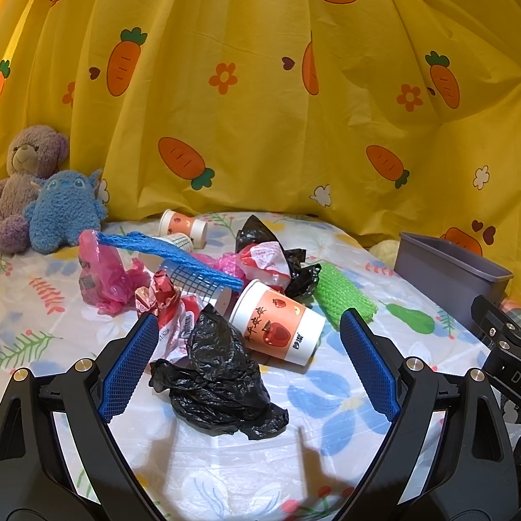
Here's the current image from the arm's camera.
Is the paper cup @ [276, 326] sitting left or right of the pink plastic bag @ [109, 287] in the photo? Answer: right
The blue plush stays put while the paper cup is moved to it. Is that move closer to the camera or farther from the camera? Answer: farther
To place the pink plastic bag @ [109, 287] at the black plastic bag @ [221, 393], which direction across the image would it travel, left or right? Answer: right
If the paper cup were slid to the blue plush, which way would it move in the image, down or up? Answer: up
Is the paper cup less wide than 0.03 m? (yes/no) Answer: no
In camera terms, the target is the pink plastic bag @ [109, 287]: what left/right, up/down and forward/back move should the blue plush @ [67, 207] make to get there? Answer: right: 0.206 m, down: 0.129 m and back: 0.152 m
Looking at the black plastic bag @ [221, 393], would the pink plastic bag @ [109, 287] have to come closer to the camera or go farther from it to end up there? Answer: closer
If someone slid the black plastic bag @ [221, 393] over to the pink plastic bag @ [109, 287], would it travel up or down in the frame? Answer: up
